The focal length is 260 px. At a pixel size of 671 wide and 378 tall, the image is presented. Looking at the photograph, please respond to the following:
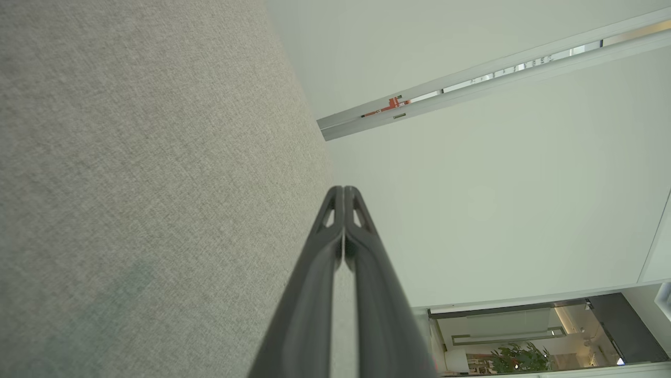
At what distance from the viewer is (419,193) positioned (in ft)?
2.825

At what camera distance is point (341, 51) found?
0.655m

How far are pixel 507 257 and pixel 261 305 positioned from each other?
3.488ft

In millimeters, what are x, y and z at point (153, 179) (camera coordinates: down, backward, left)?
(0, -148, 109)

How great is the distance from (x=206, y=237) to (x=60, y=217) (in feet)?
0.254

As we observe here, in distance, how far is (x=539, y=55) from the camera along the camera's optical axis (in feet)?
1.961

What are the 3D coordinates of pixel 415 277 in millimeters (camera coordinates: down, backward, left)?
(431, -1104, -341)

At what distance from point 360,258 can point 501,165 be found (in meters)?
0.851

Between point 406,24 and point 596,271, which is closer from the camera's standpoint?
point 406,24

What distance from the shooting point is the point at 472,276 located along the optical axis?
3.448 ft

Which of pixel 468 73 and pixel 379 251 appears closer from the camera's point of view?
pixel 379 251

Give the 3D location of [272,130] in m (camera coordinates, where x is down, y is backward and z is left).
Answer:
(-0.052, -0.275, 0.070)

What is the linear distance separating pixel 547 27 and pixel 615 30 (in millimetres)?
154

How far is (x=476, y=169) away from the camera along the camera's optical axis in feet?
2.573

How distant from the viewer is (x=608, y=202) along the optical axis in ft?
2.523

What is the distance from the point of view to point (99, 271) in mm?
116

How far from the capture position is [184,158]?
16.9cm

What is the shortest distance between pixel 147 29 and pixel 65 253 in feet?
0.478

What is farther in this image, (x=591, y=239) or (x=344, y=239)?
(x=591, y=239)

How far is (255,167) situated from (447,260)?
1.006 meters

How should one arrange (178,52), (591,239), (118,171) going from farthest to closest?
(591,239) → (178,52) → (118,171)

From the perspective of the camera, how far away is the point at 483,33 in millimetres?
590

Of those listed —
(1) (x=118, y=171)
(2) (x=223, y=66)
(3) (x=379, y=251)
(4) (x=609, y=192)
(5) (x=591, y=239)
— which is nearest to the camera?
(3) (x=379, y=251)
